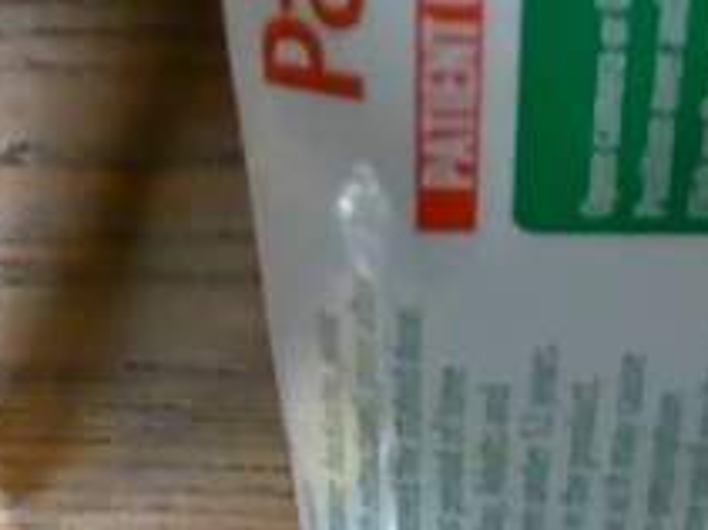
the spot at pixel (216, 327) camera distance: 3.7 inches
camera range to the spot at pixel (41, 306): 3.8 inches
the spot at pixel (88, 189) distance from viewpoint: 3.5 inches
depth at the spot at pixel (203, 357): 3.8 inches
